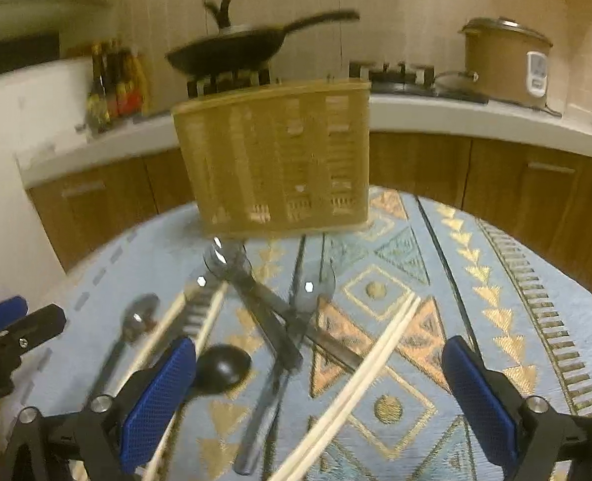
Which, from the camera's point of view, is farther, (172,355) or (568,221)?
(568,221)

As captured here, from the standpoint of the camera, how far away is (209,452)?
0.455 feet

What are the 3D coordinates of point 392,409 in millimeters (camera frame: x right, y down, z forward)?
(54, 97, 149)

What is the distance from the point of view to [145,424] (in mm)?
67

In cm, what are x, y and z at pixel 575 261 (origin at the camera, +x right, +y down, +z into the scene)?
(74.0, 4.2, 55.7)

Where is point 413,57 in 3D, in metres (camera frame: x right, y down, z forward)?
(0.383, -0.632, 0.851)

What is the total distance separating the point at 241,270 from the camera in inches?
10.93

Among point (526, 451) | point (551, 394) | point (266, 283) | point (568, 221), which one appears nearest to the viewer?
point (526, 451)

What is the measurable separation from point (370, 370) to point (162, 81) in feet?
3.788

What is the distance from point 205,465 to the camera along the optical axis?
0.132 m

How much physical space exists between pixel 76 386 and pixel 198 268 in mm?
164

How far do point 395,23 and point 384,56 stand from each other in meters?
0.134

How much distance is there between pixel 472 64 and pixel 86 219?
1056 mm

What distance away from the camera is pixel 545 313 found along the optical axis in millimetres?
178

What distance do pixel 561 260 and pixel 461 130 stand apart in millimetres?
485

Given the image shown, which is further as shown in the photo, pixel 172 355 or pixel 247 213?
pixel 247 213

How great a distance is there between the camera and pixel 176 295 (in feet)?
0.849

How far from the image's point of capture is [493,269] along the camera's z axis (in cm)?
23.1

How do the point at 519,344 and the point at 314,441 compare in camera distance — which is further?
the point at 519,344

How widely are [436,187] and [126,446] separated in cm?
56.0

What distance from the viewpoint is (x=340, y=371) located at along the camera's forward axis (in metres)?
0.178

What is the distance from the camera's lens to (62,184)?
53.3 cm

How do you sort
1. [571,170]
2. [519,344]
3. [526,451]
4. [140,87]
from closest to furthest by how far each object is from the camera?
[526,451]
[519,344]
[571,170]
[140,87]
